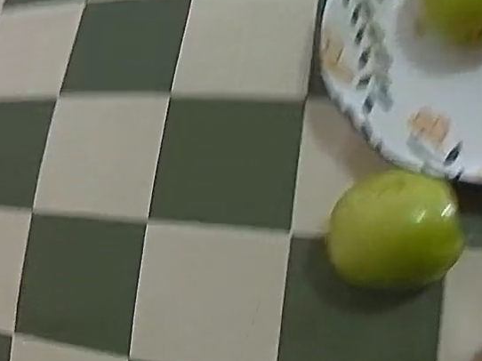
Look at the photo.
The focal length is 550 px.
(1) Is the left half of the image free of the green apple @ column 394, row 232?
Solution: yes
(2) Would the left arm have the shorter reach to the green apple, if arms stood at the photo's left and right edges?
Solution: no
